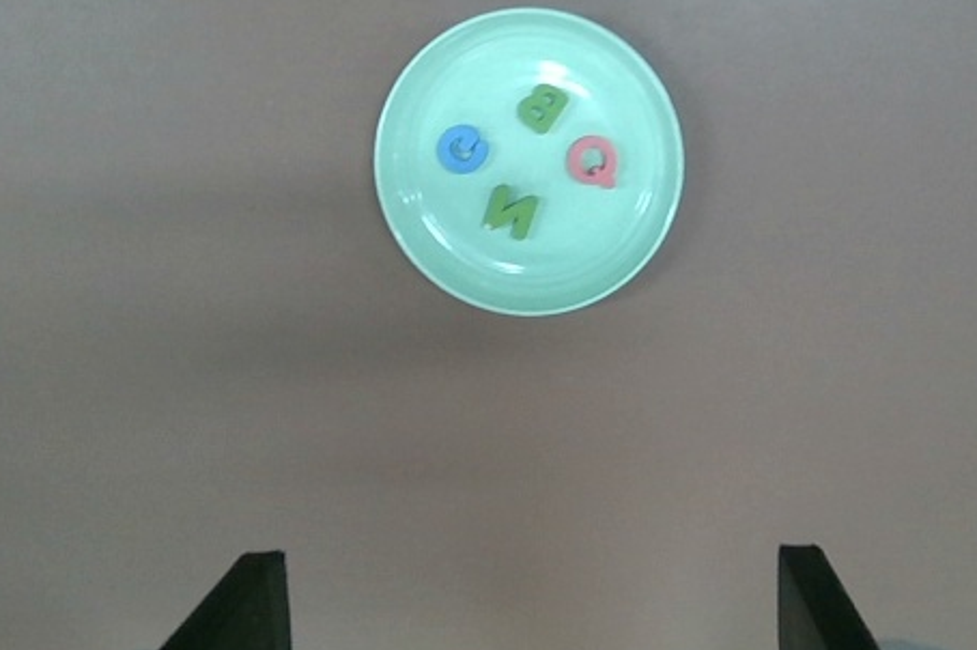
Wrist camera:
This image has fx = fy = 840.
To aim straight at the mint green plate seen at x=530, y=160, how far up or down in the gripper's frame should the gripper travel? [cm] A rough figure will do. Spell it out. Eight centimetres up
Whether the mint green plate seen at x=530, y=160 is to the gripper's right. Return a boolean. False
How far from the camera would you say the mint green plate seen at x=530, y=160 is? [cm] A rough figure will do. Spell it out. Fifty-six centimetres
